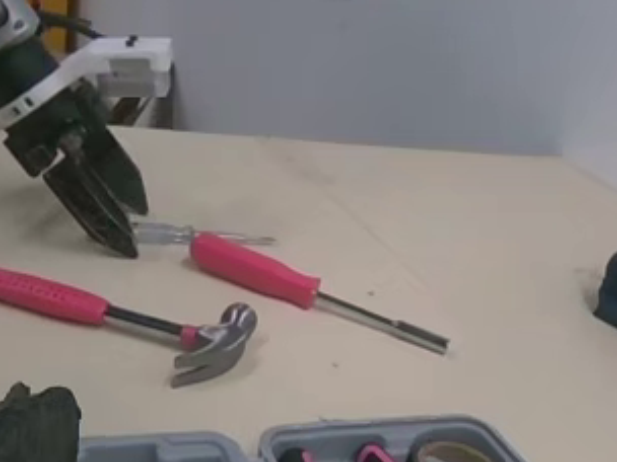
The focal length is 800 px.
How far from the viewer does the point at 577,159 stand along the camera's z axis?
0.950 metres

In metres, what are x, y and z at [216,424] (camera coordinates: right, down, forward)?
(-0.043, 0.090, 0.367)

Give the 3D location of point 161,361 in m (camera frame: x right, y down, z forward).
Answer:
(-0.076, 0.067, 0.407)

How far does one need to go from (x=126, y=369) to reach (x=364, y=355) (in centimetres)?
13.8

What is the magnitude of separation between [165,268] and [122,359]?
0.347ft

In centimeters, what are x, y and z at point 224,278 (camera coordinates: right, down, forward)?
(-5.3, 3.0, 50.5)

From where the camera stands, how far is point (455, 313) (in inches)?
21.04

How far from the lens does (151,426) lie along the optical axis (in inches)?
13.97

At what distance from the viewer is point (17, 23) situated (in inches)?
18.43

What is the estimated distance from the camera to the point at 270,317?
474mm

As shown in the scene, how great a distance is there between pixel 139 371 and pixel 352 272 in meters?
0.205

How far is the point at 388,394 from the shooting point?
421 millimetres

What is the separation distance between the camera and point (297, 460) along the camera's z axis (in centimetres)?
32.5

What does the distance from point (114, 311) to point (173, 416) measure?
3.30 inches

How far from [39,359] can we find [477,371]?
0.246 metres

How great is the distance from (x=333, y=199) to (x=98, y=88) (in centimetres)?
24.5

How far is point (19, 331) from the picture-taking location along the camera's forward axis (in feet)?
1.334

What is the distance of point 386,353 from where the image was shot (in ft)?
1.523
